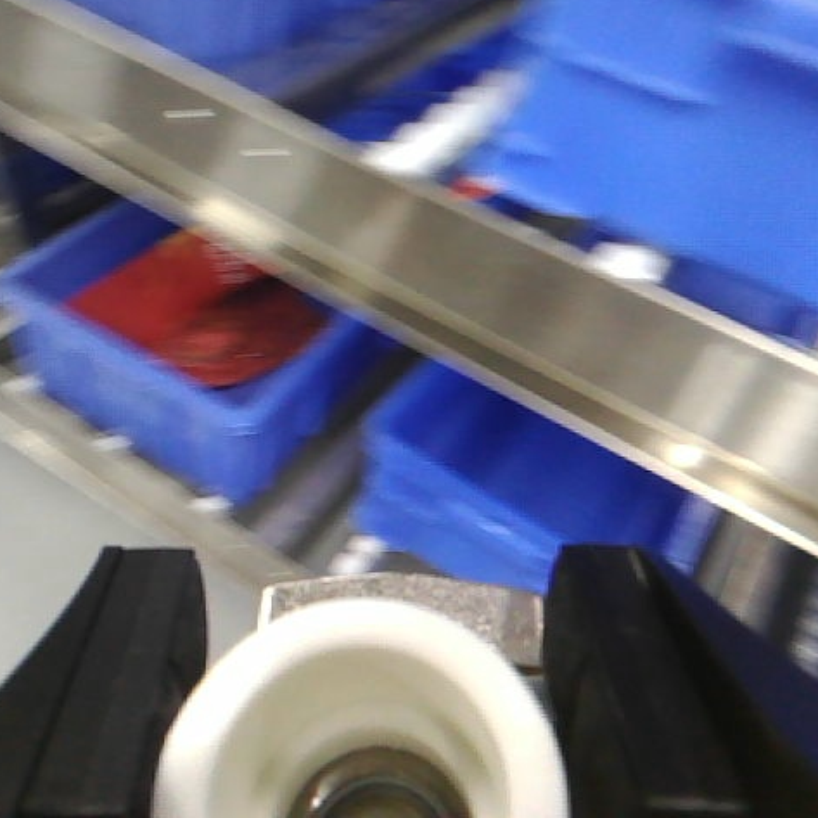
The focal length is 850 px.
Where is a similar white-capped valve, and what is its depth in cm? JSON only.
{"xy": [367, 704], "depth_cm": 10.6}
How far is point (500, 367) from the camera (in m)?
0.478
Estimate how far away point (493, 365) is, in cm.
48.0
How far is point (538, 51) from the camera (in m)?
0.422
